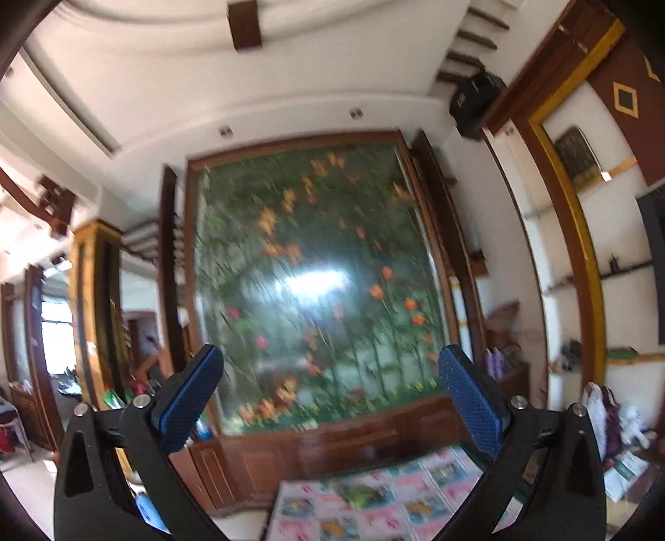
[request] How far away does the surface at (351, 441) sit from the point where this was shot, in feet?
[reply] 4.6 feet
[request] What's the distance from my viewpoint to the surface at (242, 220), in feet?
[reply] 5.7 feet
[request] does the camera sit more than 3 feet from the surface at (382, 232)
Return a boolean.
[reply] True
